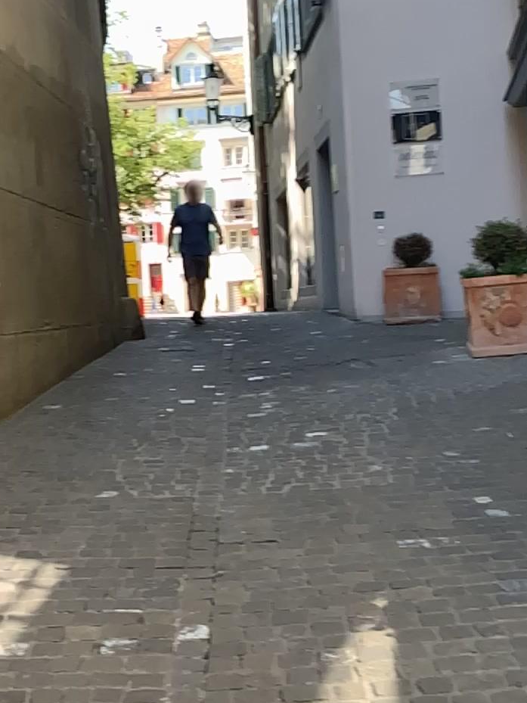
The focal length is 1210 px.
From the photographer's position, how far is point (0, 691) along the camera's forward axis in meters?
3.10

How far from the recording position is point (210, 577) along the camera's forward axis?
395 cm

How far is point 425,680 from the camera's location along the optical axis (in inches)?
120

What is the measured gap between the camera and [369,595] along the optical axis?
369cm

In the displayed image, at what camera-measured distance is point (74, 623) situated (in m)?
3.57
